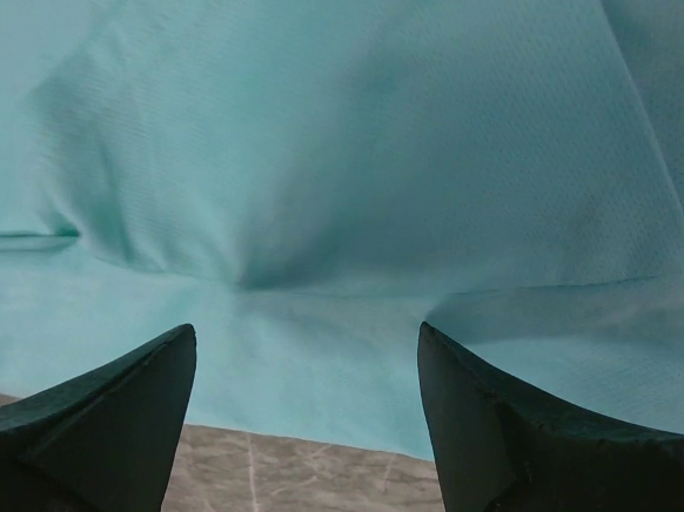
What's the depth to the cloth @ 296,179, in cm? A rough figure will do. Leave out the unit. 15
